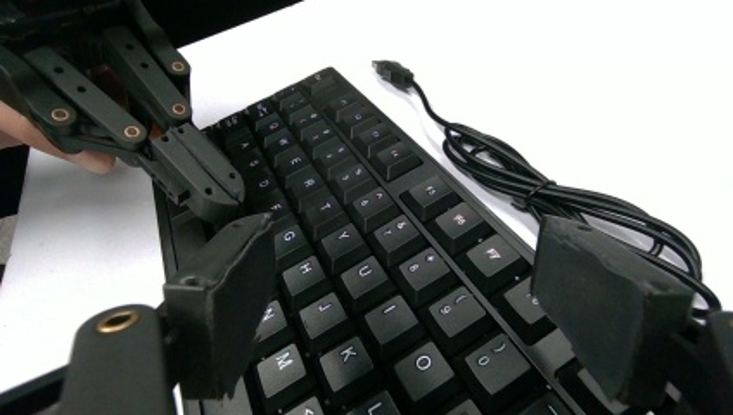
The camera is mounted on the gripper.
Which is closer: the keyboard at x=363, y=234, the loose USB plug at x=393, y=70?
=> The keyboard
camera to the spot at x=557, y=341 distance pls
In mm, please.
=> 109 mm
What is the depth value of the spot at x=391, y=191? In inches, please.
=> 6.4 in
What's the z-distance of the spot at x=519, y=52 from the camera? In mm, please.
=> 248 mm
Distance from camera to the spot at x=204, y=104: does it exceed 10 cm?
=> Yep
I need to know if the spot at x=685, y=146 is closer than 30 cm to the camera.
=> Yep
